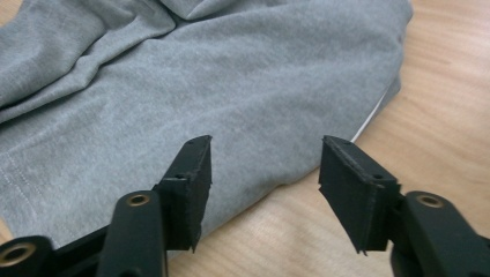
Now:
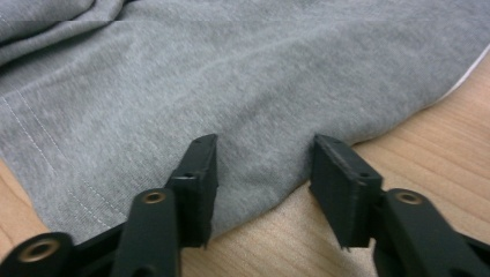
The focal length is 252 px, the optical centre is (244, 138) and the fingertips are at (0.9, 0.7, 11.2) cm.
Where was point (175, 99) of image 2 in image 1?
[137, 156]
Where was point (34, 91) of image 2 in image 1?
[20, 152]
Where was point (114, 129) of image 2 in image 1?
[87, 182]
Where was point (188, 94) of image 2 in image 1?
[149, 151]
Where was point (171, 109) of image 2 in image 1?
[133, 164]
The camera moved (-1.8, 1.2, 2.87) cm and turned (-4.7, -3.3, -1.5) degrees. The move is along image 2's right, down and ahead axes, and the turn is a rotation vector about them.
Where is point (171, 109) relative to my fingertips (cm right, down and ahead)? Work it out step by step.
In image 1: (133, 164)
Lens distortion: small
Without the rotation = (133, 164) rotated by (4.7, 3.3, 1.5) degrees = (150, 140)
Parallax in y = 140 - 109 = 31 px
Pixels from centre = 140 - 138 = 2 px
Depth = (focal length * move down - pixels from centre * move ahead) / parallax = (252 * 1.2 - 2 * 2.87) / 31 = (302.4 - 5.74) / 31 = 296.66 / 31 = 9.6 cm
Right of the camera = (x - centre x) * depth / focal length = (171 - 244) * 9.6 / 252 = -2.8 cm
Down from the camera = (y - centre y) * depth / focal length = (109 - 138) * 9.6 / 252 = -1.1 cm
From the fingertips = (right, down, depth) - fingertips = (-2.8, -1.1, 9.6) - (0.9, 0.7, 11.2) = (-3.7, -1.8, -1.6) cm
Between the fingers? no
